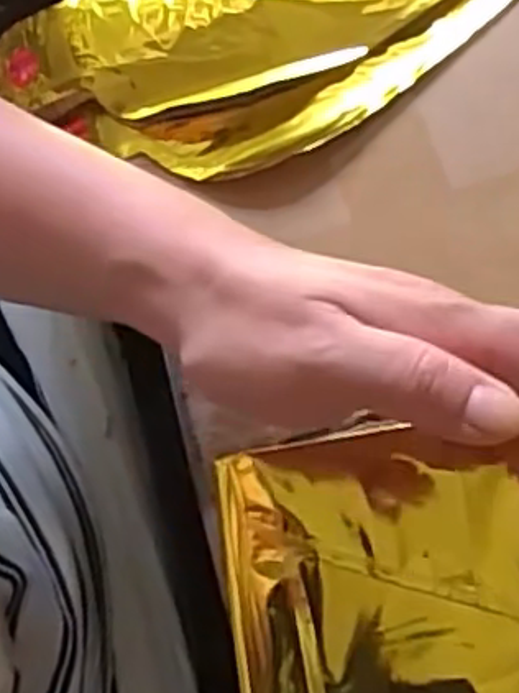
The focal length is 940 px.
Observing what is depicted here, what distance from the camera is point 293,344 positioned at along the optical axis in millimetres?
248

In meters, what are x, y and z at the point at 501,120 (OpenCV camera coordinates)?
(0.097, -0.090, 0.363)

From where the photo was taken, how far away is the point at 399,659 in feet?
1.036

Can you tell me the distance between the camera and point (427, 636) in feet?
1.035

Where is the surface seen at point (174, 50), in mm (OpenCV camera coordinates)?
(-35, -121, 370)

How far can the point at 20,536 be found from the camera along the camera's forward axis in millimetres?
432

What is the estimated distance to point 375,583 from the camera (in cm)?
32.2

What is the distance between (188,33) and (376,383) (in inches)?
7.77

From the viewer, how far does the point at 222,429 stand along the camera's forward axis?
346 millimetres

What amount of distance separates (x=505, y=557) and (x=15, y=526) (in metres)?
0.219

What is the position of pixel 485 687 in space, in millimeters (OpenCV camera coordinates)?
(70, 101, 308)

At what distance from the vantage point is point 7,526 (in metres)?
0.431

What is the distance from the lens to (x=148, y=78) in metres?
0.364

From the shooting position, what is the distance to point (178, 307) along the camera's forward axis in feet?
0.919

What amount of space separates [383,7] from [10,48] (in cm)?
15.8
